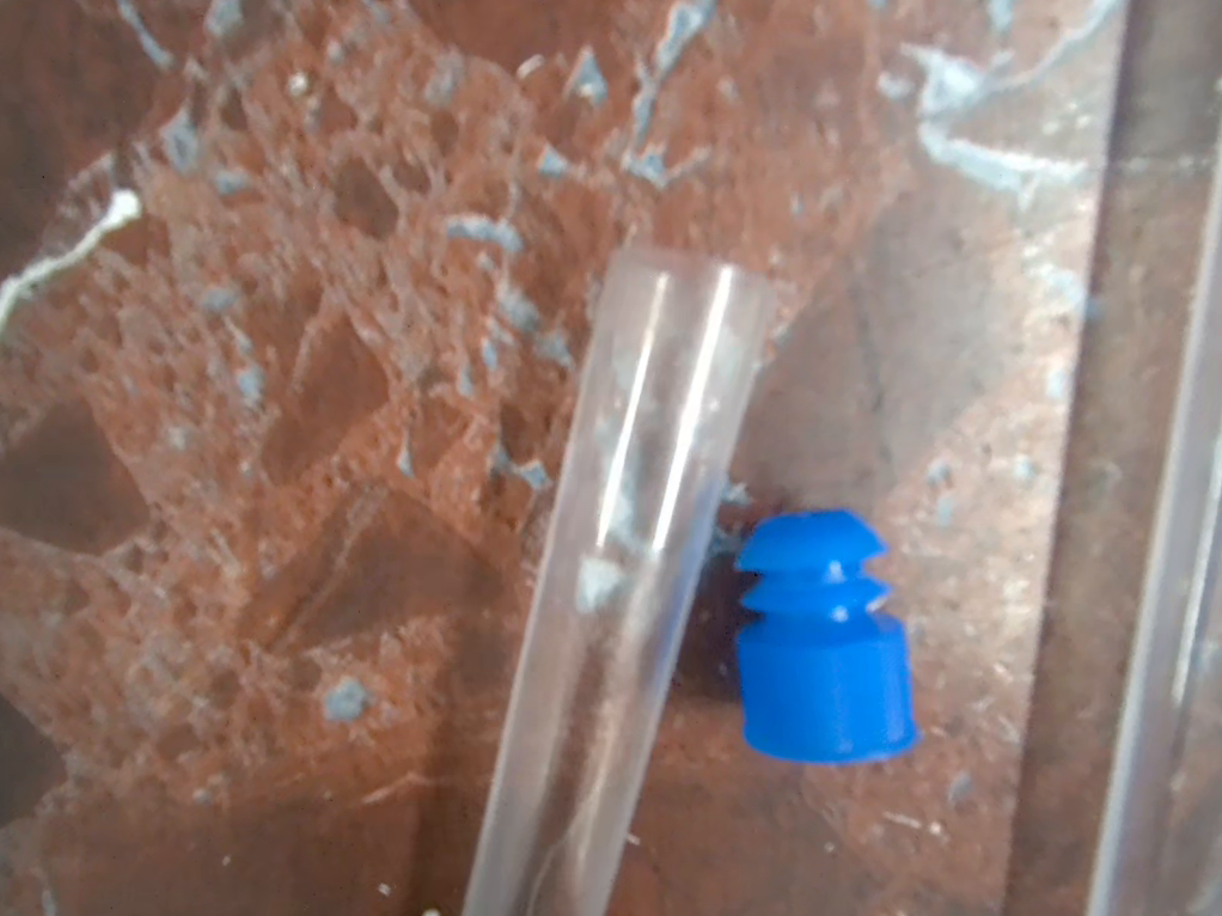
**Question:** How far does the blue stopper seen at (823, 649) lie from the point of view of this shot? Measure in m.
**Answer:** Around 0.073 meters

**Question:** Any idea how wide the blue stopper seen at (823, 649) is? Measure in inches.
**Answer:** Around 0.6 inches

